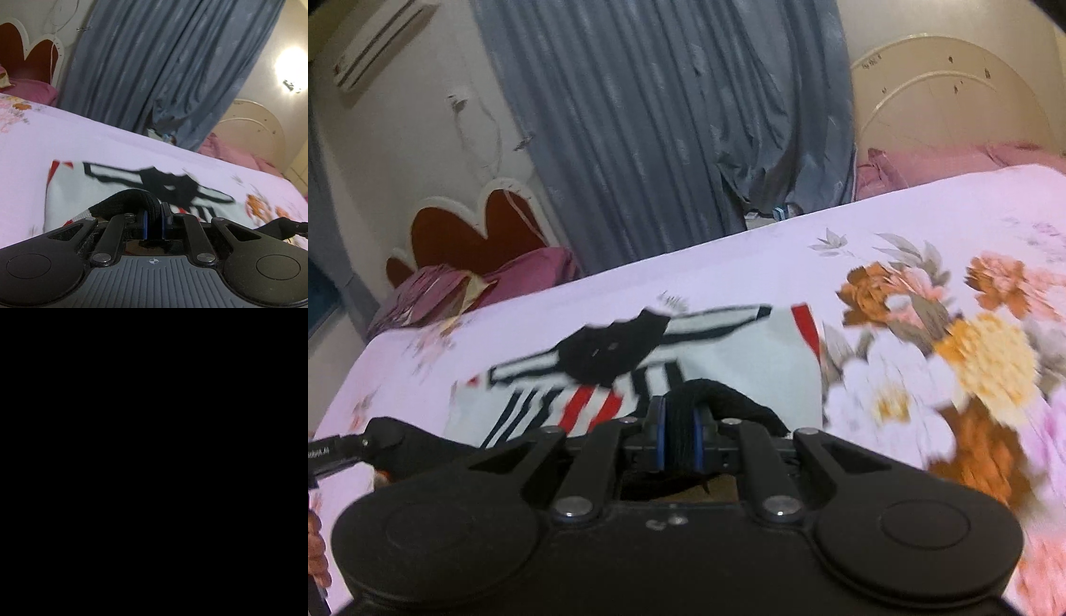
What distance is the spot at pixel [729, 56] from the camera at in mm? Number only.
1072
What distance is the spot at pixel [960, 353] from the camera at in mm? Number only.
244
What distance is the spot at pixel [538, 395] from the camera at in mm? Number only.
366
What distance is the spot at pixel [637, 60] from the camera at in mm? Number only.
1125
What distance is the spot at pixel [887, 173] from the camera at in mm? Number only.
1216
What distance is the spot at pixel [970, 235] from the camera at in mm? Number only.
339
